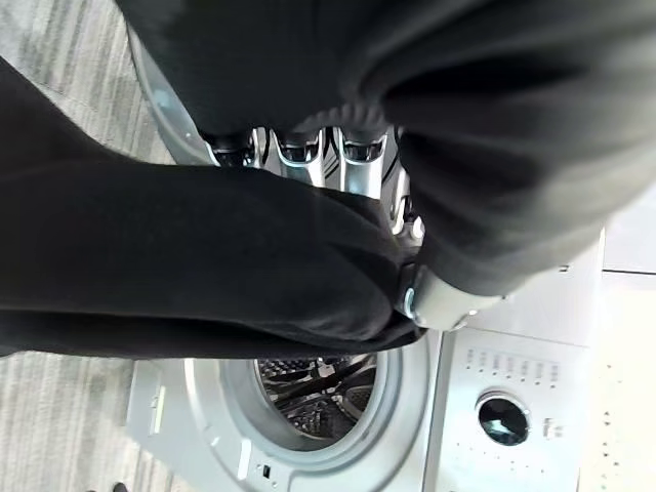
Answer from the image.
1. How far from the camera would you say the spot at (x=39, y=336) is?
That's 0.127 m.
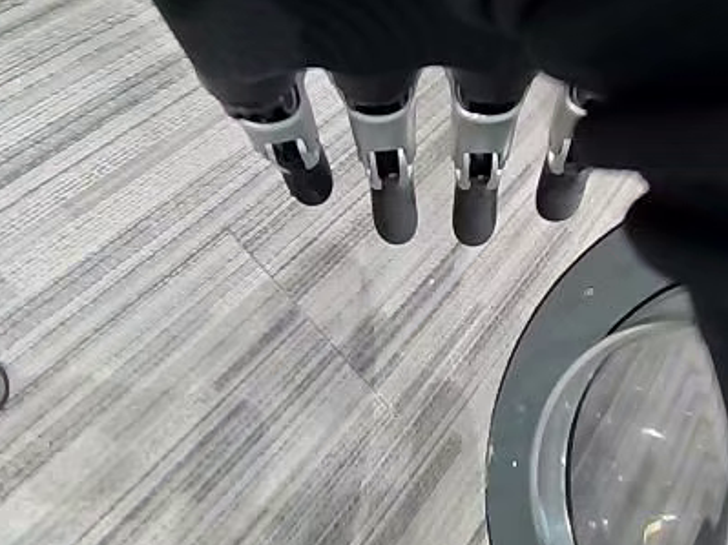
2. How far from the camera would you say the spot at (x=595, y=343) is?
That's 0.416 m.
